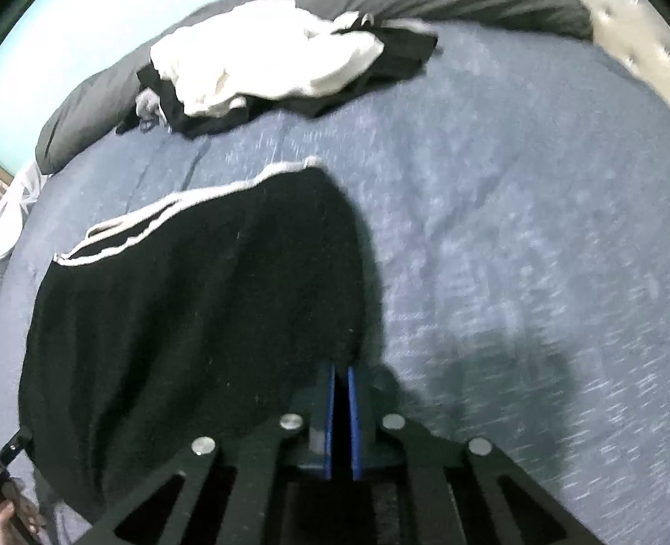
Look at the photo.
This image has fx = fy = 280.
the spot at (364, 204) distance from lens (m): 0.18
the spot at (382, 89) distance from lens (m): 0.27
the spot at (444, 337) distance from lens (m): 0.13
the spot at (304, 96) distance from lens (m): 0.26
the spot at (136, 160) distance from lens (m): 0.35
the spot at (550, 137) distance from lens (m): 0.19
